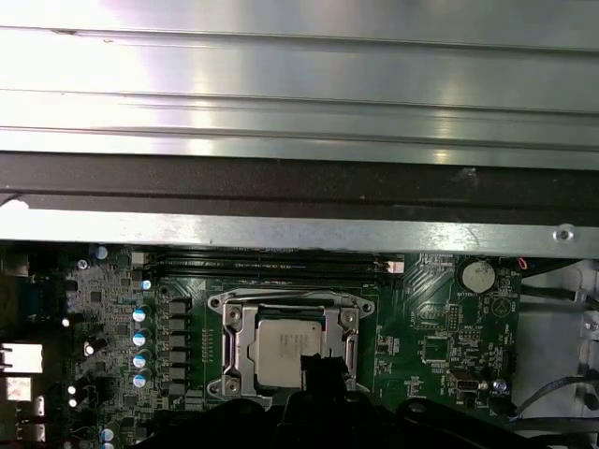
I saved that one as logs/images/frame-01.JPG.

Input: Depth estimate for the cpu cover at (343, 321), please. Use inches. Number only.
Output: 9
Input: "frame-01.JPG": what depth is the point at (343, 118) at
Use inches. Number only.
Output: 10
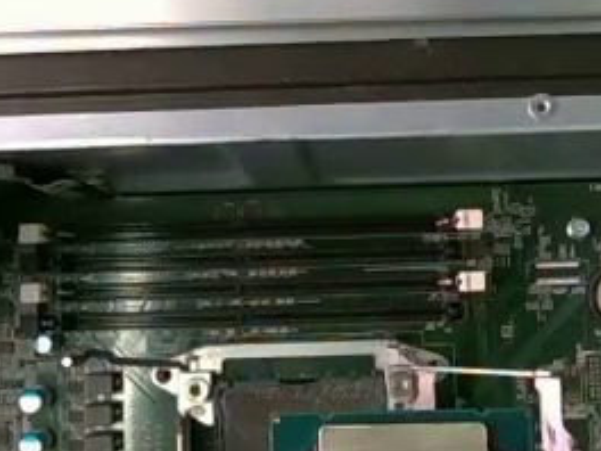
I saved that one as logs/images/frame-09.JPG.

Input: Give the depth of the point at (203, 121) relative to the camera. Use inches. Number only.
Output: 7
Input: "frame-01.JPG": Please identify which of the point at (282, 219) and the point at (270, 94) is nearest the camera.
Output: point at (282, 219)
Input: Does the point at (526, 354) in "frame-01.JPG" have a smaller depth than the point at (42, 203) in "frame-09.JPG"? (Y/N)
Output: Y
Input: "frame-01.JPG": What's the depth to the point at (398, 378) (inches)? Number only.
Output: 9
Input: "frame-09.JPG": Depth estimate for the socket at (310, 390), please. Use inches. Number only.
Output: 12
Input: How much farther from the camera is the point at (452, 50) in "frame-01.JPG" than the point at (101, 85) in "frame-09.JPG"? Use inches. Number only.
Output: 3
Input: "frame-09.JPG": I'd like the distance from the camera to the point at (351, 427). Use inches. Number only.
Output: 7
